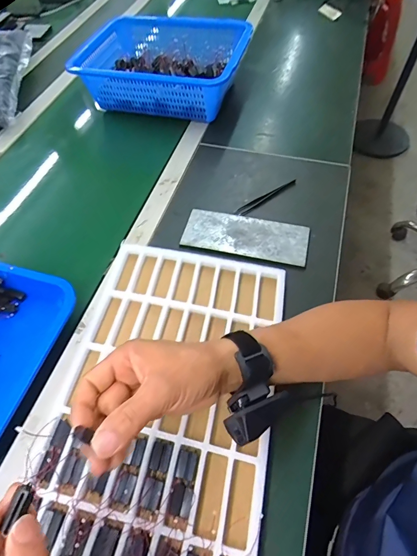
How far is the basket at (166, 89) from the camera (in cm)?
70.3
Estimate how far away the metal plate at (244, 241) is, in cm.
52.5
